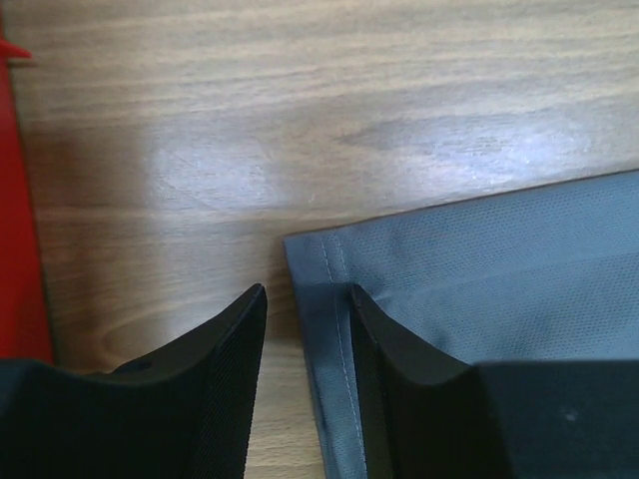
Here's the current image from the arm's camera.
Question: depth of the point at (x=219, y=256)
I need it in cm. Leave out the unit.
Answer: 15.7

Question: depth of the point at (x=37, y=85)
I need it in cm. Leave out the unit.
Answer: 14.2

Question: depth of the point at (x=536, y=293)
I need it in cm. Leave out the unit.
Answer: 16.2

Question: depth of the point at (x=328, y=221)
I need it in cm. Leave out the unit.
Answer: 15.6

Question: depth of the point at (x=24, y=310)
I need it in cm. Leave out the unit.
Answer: 13.9

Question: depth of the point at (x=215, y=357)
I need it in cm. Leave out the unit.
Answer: 8.2

